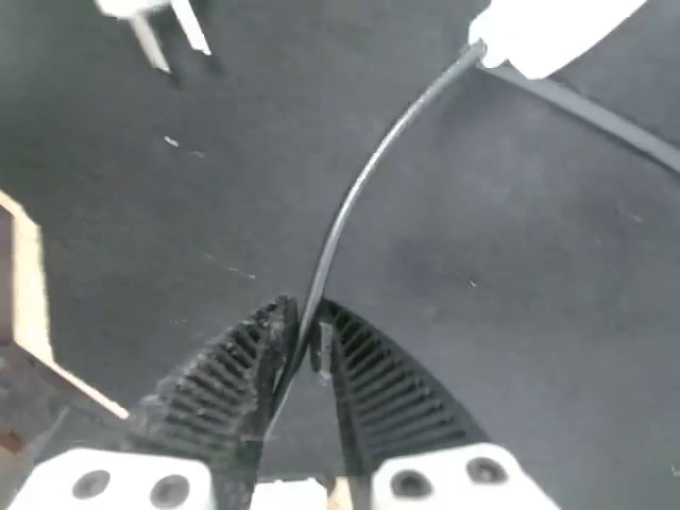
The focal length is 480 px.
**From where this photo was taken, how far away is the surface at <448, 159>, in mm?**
approx. 148 mm

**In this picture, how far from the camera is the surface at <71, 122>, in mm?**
approx. 145 mm

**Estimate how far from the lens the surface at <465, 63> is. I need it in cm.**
approx. 13.1 cm

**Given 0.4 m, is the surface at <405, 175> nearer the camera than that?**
yes

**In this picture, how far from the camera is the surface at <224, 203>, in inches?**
approx. 6.2 in

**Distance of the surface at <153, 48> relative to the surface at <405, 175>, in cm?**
approx. 8.1 cm

